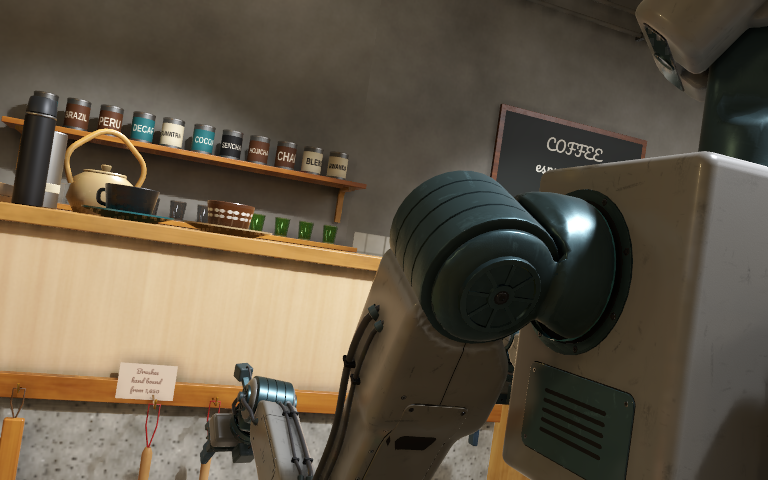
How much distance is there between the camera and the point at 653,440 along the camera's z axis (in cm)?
42.8

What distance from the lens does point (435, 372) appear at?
486 millimetres

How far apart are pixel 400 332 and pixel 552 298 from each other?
11.1 centimetres

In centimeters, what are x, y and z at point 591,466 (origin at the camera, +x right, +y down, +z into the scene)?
(15.2, 16.5, 47.6)

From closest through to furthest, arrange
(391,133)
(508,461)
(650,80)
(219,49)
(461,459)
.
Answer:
(508,461), (461,459), (219,49), (391,133), (650,80)

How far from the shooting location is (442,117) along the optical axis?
3.380 metres

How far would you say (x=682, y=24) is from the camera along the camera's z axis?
20.43 inches

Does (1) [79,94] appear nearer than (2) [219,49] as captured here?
Yes

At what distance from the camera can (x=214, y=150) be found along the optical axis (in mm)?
2973

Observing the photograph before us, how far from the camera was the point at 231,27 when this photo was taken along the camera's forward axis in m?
2.983

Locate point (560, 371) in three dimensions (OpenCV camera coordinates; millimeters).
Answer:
(142, 106, 524)

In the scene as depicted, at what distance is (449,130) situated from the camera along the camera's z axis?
11.145 ft

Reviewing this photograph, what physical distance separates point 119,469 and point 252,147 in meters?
1.900

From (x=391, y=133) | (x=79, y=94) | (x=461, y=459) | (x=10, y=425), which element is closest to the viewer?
(x=10, y=425)

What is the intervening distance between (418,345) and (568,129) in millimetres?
3397

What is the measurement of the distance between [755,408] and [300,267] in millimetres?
967

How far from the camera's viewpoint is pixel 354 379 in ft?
1.703

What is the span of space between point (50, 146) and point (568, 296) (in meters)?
1.073

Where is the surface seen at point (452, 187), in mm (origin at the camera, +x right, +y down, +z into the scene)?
(51, -39, 481)

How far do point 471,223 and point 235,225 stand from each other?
92.9 cm

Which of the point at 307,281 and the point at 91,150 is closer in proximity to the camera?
the point at 307,281

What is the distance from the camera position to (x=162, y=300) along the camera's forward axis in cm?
121.8
